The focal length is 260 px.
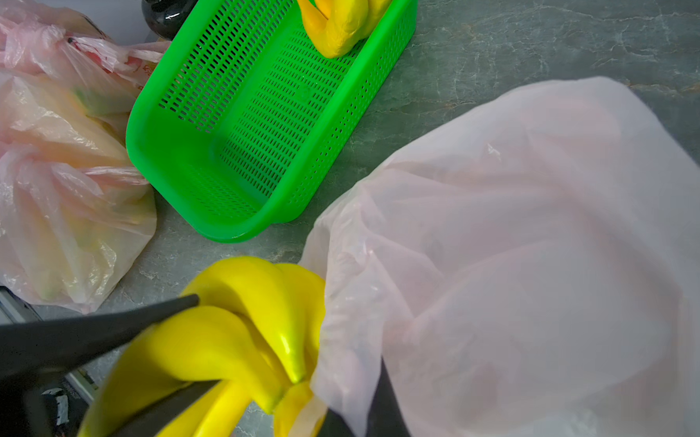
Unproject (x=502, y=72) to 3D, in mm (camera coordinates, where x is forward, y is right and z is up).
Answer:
(280, 168, 150)

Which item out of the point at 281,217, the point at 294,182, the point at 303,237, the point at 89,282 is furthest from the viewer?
the point at 89,282

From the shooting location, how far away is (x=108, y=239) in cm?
35.5

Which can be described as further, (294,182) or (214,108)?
(214,108)

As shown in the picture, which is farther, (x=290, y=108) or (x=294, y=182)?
(x=290, y=108)

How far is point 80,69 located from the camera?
349mm

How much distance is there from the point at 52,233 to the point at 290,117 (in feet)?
0.99

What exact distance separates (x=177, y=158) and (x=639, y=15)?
53.3 centimetres

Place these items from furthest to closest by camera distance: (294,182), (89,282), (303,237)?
(89,282) → (303,237) → (294,182)

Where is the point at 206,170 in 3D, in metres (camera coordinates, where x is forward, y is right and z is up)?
(0.370, -0.197, 0.062)

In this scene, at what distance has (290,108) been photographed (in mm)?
365

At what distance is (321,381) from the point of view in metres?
0.07

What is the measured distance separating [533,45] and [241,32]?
36.7 centimetres

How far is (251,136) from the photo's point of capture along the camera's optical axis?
38.2 centimetres

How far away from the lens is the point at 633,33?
0.795 feet

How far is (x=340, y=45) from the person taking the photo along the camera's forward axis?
28.3 centimetres

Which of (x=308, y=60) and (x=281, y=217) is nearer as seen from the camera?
(x=281, y=217)

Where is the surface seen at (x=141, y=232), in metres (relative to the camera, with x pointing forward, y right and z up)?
(0.385, -0.294, -0.018)

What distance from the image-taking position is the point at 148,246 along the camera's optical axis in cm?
41.8

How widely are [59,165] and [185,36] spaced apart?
0.20 metres

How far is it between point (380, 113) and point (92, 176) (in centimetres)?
35.4

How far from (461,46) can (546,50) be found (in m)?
0.09

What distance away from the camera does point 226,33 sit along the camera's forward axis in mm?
352
